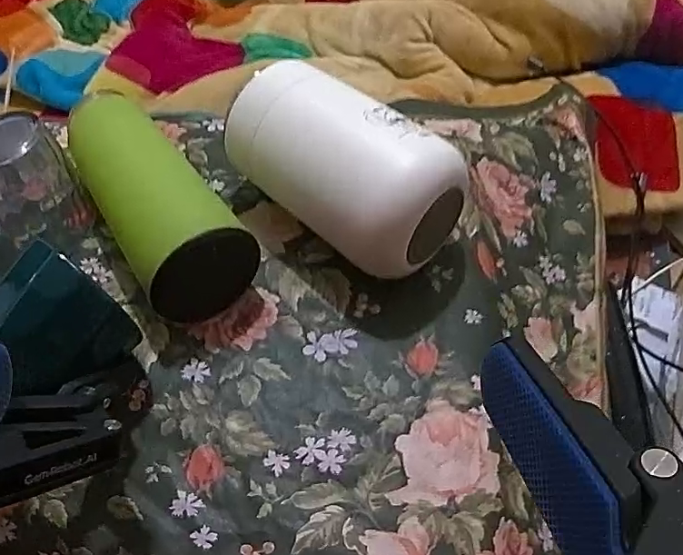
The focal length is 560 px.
Input: Depth order question: does pixel column 322, row 213 come after pixel column 371, row 531 going away from the camera?
Output: yes
Input: am i right that pixel column 598, row 268 is further from camera than pixel column 436, row 110
Output: no
Input: Quick one: pixel column 434, row 61 nearer the lens than pixel column 394, row 413?
Output: no
Input: Measure pixel column 436, row 110 to pixel column 676, row 155, straight line. Roughly is fine.
Output: about 293mm
Input: Where along the depth axis is pixel column 676, row 155, counting from the camera? Roughly is fine.
Output: about 548mm
